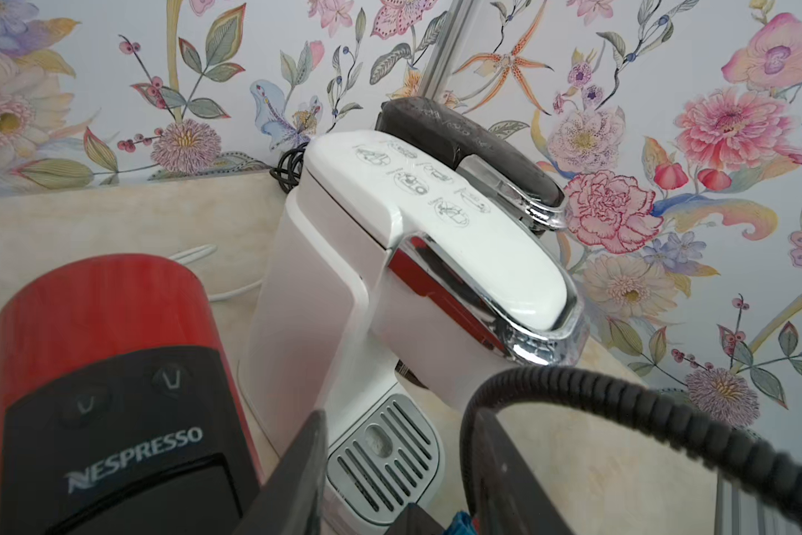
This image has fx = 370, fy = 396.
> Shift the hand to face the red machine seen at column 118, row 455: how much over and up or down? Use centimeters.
Roughly 8.1 centimeters left and 1.5 centimeters down.
